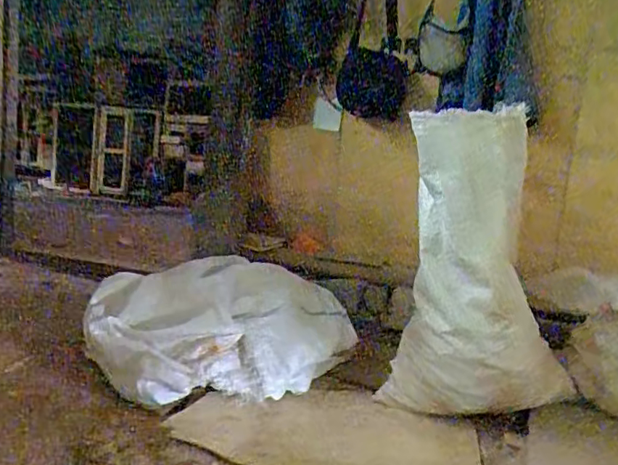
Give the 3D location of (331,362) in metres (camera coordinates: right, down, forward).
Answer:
(0.062, 0.364, 1.519)

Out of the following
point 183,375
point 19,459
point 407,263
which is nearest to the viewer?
point 19,459

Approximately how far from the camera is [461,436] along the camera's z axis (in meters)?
1.306

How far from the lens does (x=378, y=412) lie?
1.399 metres

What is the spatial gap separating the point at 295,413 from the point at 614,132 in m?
1.092

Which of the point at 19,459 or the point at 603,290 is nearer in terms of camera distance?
the point at 19,459

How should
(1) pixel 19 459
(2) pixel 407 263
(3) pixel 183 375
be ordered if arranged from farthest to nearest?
(2) pixel 407 263
(3) pixel 183 375
(1) pixel 19 459

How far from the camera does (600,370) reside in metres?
1.310

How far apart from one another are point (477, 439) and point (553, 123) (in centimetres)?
80.6

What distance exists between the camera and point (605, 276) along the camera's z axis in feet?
4.515

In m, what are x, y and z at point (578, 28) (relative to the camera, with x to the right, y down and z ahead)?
(0.633, -0.478, 1.271)

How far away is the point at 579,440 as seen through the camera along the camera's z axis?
1267 millimetres

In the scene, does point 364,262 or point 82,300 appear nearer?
point 82,300

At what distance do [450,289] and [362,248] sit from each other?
16.45 inches

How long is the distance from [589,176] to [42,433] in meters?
1.471

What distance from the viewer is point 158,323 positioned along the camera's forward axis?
4.429 ft

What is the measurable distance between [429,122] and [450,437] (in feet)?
2.467

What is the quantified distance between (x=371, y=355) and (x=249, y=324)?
1.271 feet

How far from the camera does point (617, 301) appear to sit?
1.350 meters

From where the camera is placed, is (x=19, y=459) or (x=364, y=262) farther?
(x=364, y=262)

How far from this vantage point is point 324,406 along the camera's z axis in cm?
140.5

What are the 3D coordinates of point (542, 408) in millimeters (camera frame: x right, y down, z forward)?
(571, 429, 1319)

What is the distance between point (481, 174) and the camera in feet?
4.449
